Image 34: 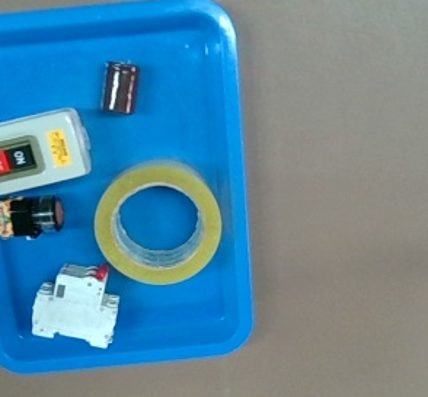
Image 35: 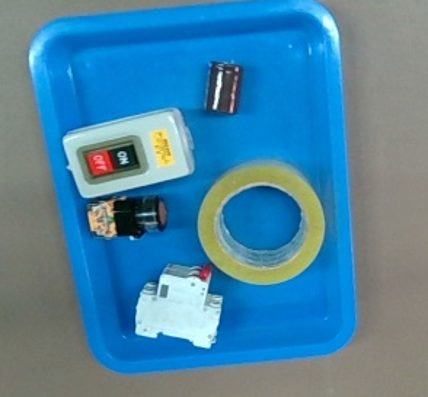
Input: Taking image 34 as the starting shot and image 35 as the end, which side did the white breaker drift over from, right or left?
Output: left
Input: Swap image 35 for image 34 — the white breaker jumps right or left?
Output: left
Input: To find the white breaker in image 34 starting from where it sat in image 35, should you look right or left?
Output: left
